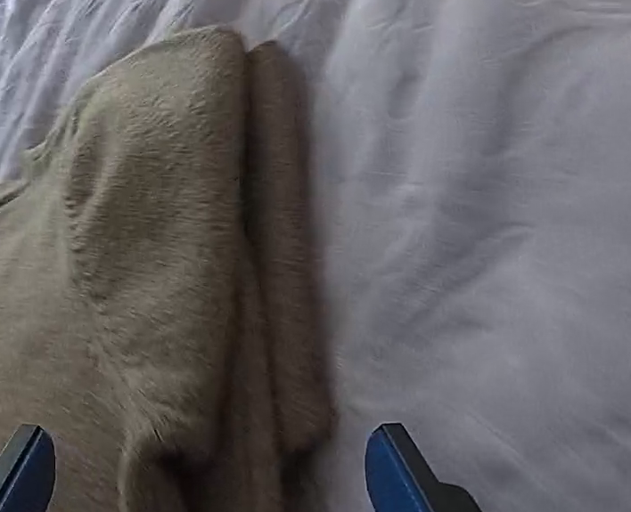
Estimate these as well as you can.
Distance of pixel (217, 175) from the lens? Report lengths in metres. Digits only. 0.162
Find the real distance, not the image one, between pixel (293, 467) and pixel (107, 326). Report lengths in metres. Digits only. 0.072
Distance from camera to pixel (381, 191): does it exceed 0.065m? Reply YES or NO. YES
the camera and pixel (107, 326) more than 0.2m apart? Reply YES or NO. NO
